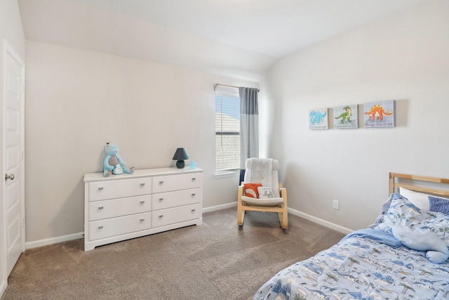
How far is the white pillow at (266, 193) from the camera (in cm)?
332.4
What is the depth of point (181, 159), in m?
3.32
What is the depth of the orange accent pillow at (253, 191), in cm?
331.2
